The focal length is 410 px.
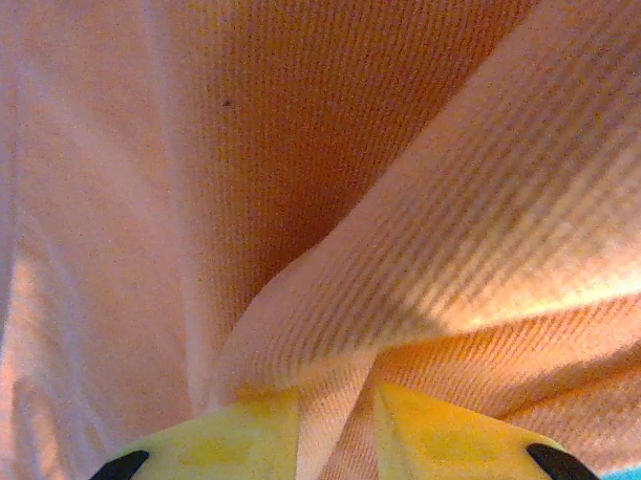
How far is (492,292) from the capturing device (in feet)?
0.204

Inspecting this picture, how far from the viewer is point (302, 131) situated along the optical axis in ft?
0.281

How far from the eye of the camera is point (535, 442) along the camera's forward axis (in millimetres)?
63

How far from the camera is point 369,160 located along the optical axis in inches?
3.39

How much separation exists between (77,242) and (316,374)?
16.9 centimetres

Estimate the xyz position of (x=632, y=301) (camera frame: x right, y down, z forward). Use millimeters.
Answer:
(56, 11, 72)

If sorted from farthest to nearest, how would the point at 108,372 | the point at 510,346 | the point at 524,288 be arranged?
the point at 108,372 → the point at 510,346 → the point at 524,288

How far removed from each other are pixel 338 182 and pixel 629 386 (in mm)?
71

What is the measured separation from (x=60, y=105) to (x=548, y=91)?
17.2cm

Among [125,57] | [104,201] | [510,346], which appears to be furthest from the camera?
[104,201]

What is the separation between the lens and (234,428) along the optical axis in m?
0.071

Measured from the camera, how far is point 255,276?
3.91 inches

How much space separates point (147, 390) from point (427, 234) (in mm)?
209

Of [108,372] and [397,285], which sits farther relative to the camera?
[108,372]

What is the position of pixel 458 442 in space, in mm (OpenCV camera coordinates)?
(23, 34, 67)

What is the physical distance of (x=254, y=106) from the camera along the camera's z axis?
0.084 m

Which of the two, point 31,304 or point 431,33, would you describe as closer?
point 431,33

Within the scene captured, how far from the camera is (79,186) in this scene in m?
0.177

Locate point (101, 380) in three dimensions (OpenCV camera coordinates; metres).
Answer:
(-0.138, 0.089, 0.257)

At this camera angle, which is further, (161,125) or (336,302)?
(161,125)

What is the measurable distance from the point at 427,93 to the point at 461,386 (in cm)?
6.6

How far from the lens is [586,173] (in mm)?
55

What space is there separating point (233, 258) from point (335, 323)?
0.038m
